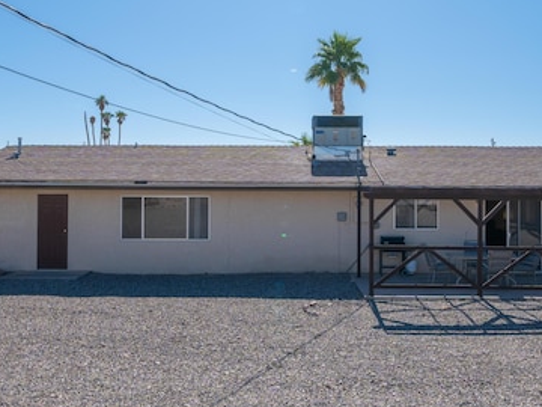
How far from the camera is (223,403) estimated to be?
17.6 feet

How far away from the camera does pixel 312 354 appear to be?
6862 mm

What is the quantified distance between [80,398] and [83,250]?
789 centimetres

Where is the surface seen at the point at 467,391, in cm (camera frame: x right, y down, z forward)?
(198, 188, 567)

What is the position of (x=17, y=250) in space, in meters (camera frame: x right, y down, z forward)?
(-5.83, 1.07, 13.00)

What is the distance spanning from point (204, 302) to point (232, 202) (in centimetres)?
332

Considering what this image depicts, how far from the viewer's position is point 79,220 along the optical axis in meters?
12.9

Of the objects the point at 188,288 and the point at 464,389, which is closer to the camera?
the point at 464,389

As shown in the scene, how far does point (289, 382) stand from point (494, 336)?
3.42 m

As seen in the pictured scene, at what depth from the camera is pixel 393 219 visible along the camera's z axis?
12.8 m

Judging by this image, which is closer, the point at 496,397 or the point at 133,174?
the point at 496,397

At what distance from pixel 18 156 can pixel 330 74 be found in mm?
14999

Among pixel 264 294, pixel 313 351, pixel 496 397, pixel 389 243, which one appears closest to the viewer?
pixel 496 397

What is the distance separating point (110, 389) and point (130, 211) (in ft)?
24.8

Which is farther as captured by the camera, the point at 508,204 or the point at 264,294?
the point at 508,204

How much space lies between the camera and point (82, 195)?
42.0ft

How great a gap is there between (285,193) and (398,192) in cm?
327

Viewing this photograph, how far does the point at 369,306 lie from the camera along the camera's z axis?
31.3 feet

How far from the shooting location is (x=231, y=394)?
18.3ft

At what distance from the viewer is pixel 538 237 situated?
13179 mm

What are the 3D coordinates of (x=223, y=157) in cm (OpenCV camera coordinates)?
(-128, -126, 1507)

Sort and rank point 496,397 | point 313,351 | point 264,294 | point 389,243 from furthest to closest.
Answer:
point 389,243
point 264,294
point 313,351
point 496,397

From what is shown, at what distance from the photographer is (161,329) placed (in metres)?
8.10
